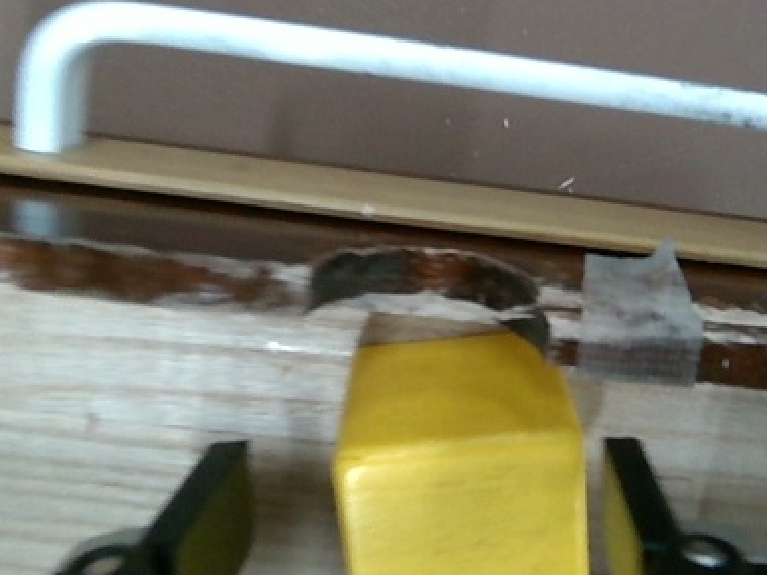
Input: Estimate the camera's range to the block near (458, 490).
Output: 14.9 centimetres
Input: Estimate the camera's range to the handle near (434, 69).
Output: 14.9 centimetres
Input: side-to-side offset of the block near (458, 490) from fingertips
Output: right: 0.7 centimetres
Input: In the hand cam, gripper up or down to aim squarely at the handle near (434, 69)?
Output: up
